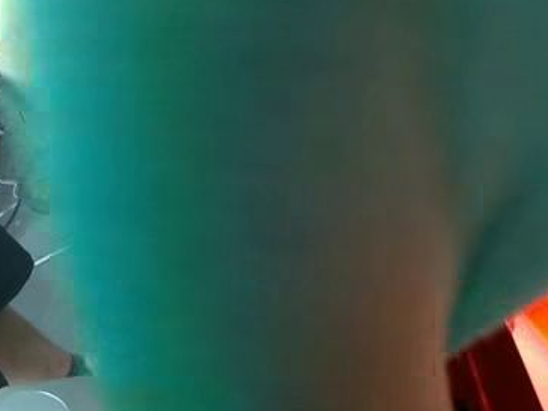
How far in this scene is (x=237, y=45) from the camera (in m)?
0.047

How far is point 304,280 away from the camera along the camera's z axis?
5.3 centimetres

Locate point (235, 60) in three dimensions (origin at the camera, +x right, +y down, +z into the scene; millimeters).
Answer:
(-3, -11, 46)

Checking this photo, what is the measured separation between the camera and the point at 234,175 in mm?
50

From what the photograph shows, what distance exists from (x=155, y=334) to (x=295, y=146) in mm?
20

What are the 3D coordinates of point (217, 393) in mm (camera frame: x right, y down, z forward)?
(-5, 16, 52)

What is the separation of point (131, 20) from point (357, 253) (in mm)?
27

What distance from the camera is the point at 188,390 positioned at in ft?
0.171

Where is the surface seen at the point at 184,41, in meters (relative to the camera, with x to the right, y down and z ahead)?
(-0.007, -0.013, 0.046)

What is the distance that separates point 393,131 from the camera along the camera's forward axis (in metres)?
0.055

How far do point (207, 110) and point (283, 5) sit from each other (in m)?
0.013

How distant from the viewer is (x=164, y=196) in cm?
4.9

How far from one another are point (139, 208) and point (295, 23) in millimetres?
21

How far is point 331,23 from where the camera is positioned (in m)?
0.055

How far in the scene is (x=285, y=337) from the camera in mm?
52

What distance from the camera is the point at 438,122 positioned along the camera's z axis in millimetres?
59
